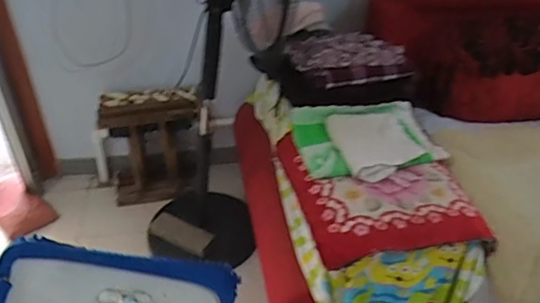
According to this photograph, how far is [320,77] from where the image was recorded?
1401 millimetres

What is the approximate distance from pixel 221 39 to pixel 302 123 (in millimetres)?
367

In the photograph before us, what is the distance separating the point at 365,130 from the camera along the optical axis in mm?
1291

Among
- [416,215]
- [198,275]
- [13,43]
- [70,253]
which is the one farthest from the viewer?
[13,43]

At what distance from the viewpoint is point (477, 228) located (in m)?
1.136

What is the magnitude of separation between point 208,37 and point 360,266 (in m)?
0.790

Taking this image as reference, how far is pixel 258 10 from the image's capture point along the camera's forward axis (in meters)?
1.412

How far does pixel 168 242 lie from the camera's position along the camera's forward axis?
1690 millimetres

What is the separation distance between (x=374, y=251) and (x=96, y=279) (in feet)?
1.805

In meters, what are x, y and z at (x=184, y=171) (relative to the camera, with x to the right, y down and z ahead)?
(-0.318, 0.073, 1.881)

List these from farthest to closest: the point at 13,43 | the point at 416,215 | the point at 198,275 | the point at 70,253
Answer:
the point at 13,43 → the point at 416,215 → the point at 198,275 → the point at 70,253

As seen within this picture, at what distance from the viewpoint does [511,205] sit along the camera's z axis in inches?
49.53

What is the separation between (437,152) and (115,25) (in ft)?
3.640

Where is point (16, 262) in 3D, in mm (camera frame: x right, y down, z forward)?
(-352, 154, 704)

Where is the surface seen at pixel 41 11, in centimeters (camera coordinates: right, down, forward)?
(-74.7, -45.7, 165.5)

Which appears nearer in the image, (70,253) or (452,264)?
(70,253)

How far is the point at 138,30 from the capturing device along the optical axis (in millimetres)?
1724

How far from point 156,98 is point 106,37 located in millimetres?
264

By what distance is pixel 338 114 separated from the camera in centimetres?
134.7

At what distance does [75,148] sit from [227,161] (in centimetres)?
59.7

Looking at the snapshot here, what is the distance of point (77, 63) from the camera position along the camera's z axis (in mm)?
1758

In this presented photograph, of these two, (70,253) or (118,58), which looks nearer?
(70,253)
